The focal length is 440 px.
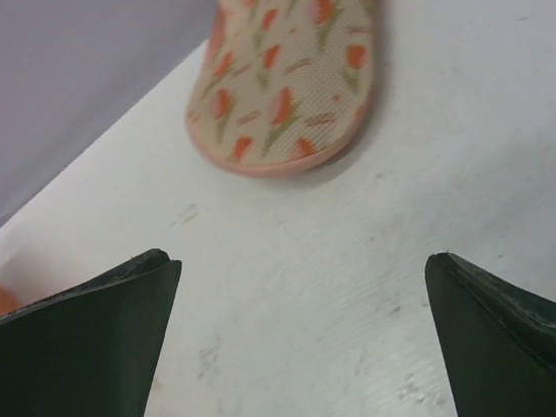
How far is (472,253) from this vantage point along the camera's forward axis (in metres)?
0.266

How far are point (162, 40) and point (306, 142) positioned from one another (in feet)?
1.035

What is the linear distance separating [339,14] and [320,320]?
9.12 inches

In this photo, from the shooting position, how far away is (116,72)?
56.7 cm

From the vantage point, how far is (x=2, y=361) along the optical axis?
0.225 ft

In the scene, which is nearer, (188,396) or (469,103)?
(469,103)

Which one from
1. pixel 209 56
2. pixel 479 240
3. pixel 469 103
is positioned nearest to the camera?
pixel 479 240

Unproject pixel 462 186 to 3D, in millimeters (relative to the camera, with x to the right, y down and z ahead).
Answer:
(122, -14, 283)

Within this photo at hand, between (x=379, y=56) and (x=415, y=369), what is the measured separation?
0.803 ft

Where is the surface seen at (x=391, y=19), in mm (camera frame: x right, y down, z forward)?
(96, -160, 363)

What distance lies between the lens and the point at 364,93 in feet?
1.053

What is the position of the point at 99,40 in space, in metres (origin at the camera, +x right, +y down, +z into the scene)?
(-0.208, -0.196, 0.526)

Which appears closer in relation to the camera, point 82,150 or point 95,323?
point 95,323

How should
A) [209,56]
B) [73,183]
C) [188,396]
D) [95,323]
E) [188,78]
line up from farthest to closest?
[73,183] > [188,78] > [209,56] > [188,396] > [95,323]

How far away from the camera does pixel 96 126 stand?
61.7 cm

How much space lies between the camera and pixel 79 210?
1.894 ft

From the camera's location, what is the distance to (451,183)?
288 mm

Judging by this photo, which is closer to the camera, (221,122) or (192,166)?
(221,122)

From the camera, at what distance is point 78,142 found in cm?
63.5

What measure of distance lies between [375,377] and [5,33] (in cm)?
51.4

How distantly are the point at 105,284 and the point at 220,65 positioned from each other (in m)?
0.333

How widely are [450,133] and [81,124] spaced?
1.666 ft

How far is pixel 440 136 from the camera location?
30.3 cm
